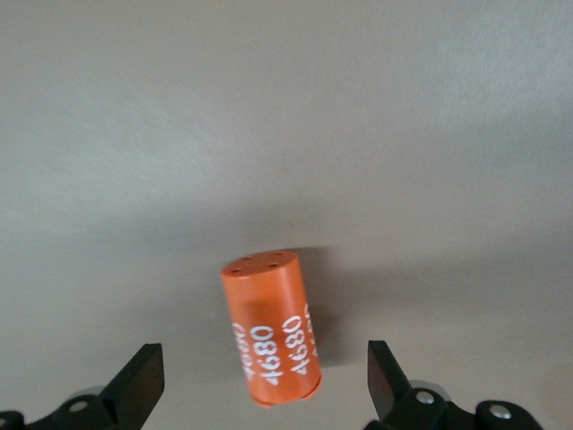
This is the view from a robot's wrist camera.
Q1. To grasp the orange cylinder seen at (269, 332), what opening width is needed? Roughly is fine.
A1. Measured across, the orange cylinder seen at (269, 332) comes to 4 centimeters.

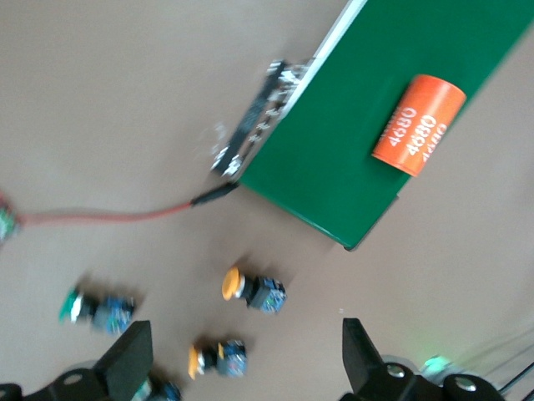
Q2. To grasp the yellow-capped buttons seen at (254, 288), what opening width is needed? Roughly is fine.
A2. Measured across, the yellow-capped buttons seen at (254, 288) comes to 4 centimeters.

